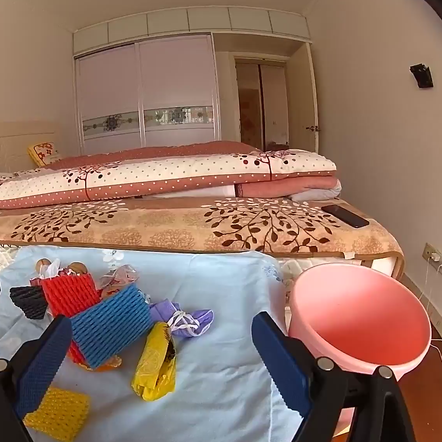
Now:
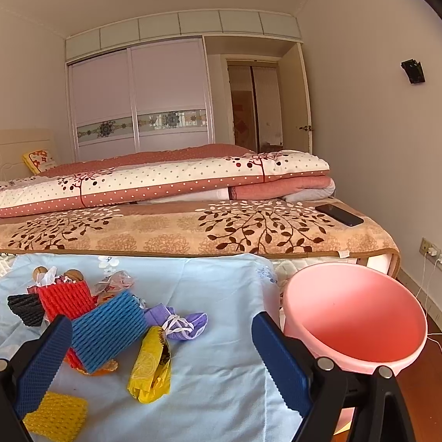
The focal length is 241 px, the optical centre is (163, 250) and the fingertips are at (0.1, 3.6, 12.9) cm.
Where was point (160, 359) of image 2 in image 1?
[165, 356]
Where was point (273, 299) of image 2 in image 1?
[279, 297]
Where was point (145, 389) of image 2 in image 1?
[150, 386]
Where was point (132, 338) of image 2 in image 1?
[137, 334]
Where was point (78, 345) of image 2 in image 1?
[81, 339]
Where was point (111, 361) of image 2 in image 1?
[115, 356]
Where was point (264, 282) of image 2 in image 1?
[270, 280]
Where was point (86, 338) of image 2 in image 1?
[89, 332]
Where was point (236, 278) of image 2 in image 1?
[243, 275]
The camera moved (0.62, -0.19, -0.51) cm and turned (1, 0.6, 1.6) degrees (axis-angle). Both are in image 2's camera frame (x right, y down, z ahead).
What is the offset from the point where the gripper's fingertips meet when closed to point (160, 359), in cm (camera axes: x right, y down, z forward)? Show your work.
In image 1: (165, 356)
Lens distortion: small
Without the rotation = (165, 356) rotated by (-1, -0.6, -1.6) degrees = (166, 361)
Parallax in x = 166 − 160 = 6 px, too small to triangulate
Estimated depth ≈ 23.4 cm
Right of the camera ≈ -0.3 cm
Down from the camera ≈ 11.5 cm
Offset = (right, down, depth) − fingertips = (-0.3, 11.5, 23.4) − (0.1, 3.6, 12.9) = (-0.4, 7.9, 10.5) cm
Would closing now pinch that exact spot? no
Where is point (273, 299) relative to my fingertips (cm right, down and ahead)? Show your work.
In image 1: (279, 297)
Lens distortion: too large to triangulate
Estimated depth ≈ 32.2 cm
Right of the camera ≈ 16.3 cm
Down from the camera ≈ 7.2 cm
Offset = (right, down, depth) − fingertips = (16.3, 7.2, 32.2) − (0.1, 3.6, 12.9) = (16.2, 3.6, 19.3) cm
Would closing now pinch that exact spot? no
